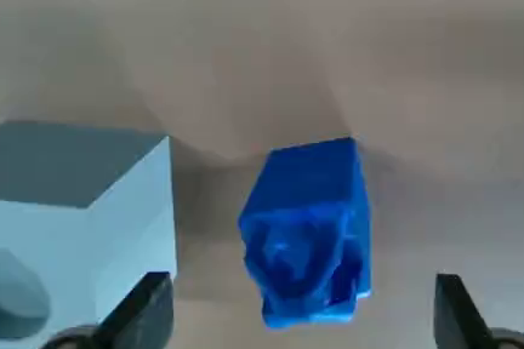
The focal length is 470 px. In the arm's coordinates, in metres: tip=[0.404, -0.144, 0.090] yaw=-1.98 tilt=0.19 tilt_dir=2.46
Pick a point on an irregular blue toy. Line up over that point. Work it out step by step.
Irregular blue toy: at (306, 215)
Where the gripper would land: (312, 249)
Offset right in the picture ≈ -0.003 m
Offset up in the picture ≈ 0.010 m
Picture right, in the arm's axes = (cos(yaw), sin(yaw)) = (cos(-1.98), sin(-1.98)) = (-0.398, -0.917)
Picture up, in the arm's axes = (-sin(yaw), cos(yaw)) = (0.917, -0.398)
Move = offset right × picture right + offset up × picture up = -0.003 × (-0.398, -0.917) + 0.010 × (0.917, -0.398) = (0.010, -0.001) m
New position = tip + move = (0.404, -0.144) + (0.010, -0.001) = (0.414, -0.145) m
Distance to move = √(0.010² + (-0.001)²) = 0.010 m
Lined up before the move (within 0.02 m)? 0.010 < 0.02, so yes
